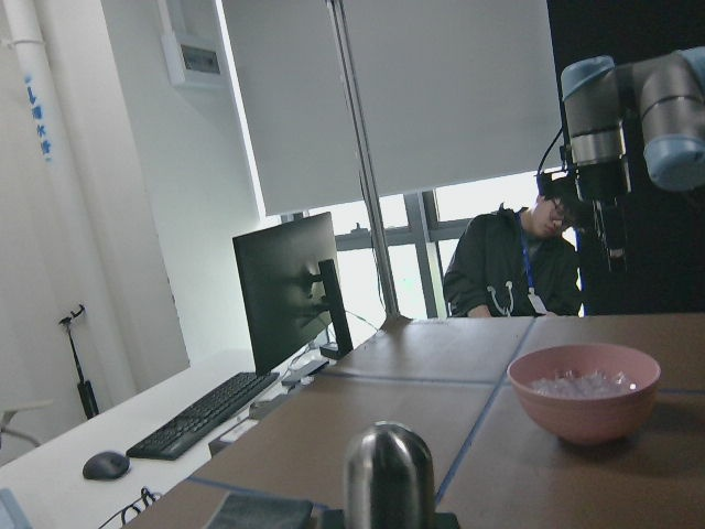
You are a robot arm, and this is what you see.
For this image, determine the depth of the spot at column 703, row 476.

around 65.3 centimeters

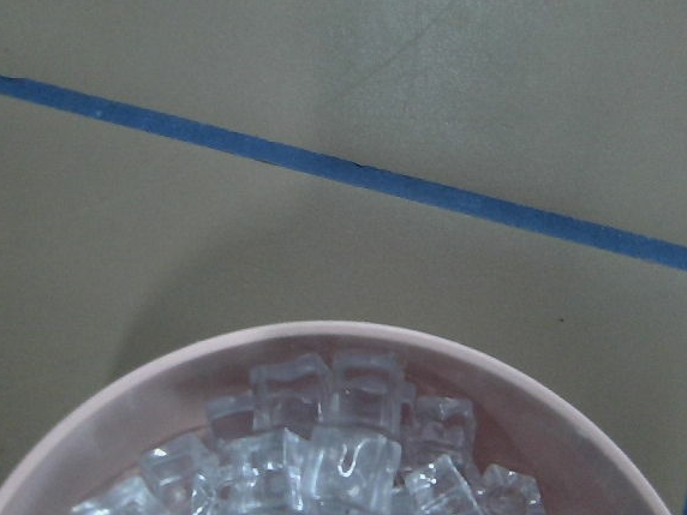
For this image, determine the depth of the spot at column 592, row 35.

around 25.0 centimeters

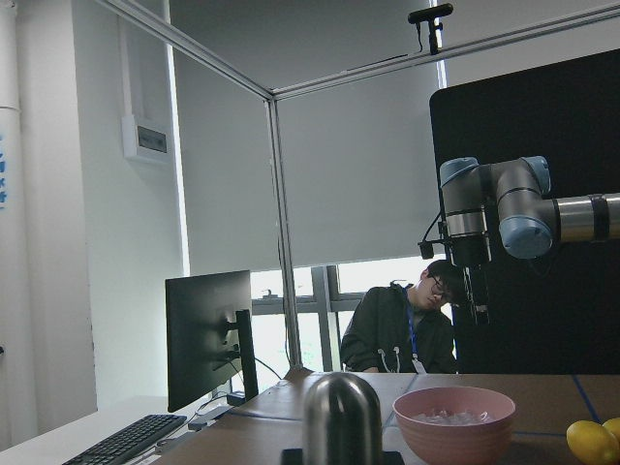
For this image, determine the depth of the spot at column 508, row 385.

around 113.2 centimeters

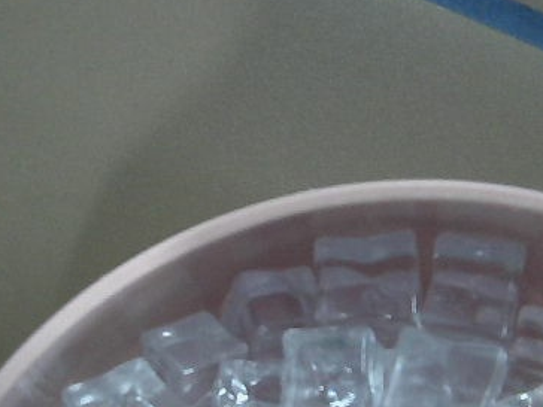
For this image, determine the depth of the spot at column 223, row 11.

around 22.0 centimeters

